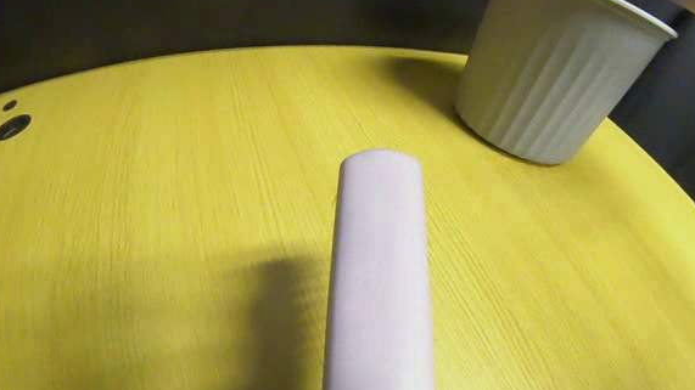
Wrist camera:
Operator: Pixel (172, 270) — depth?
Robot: about 233 millimetres
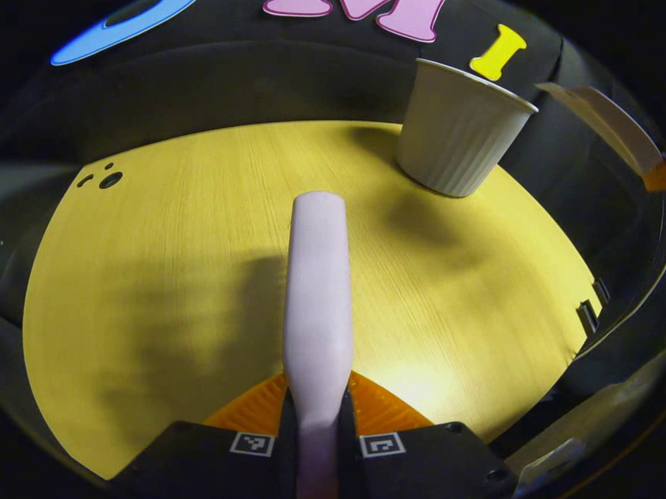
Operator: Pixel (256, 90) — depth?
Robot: about 318 millimetres
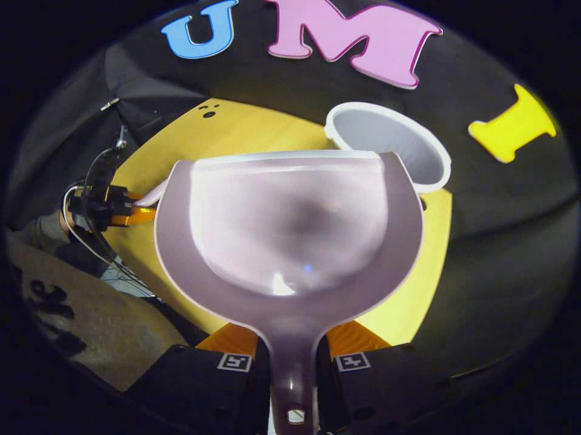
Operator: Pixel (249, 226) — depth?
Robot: about 168 millimetres
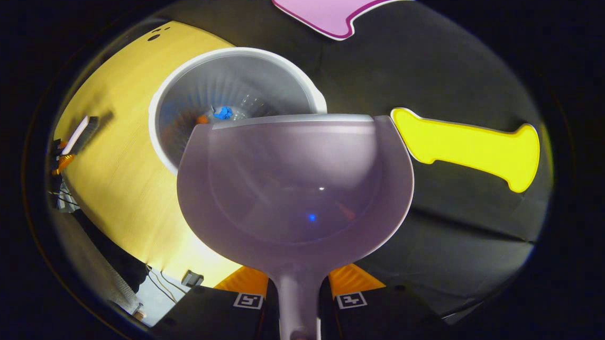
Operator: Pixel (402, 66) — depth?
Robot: about 161 millimetres
